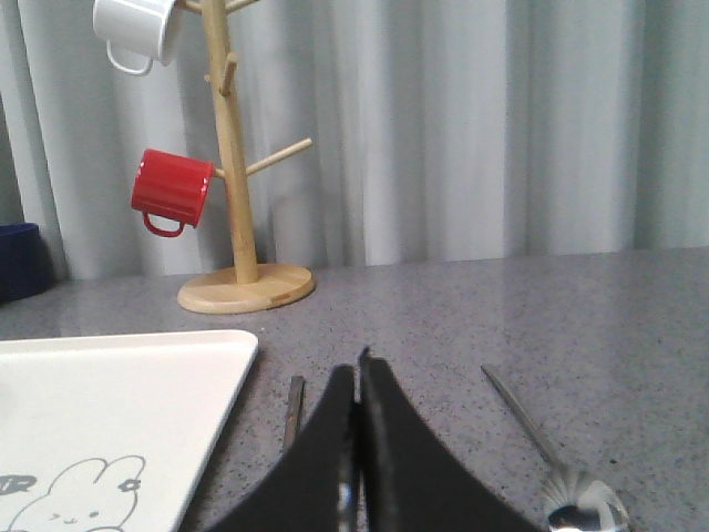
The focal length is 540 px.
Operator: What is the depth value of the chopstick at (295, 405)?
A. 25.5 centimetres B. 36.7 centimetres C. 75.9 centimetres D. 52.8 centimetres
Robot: B. 36.7 centimetres
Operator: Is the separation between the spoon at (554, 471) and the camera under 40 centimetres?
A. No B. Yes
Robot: B. Yes
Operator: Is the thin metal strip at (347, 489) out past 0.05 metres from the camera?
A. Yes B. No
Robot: A. Yes
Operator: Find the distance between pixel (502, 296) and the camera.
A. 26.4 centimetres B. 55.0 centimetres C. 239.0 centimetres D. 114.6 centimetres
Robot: B. 55.0 centimetres
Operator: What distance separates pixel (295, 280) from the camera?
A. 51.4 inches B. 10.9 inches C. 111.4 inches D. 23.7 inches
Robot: D. 23.7 inches
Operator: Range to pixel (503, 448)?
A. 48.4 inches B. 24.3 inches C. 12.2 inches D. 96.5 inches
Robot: C. 12.2 inches
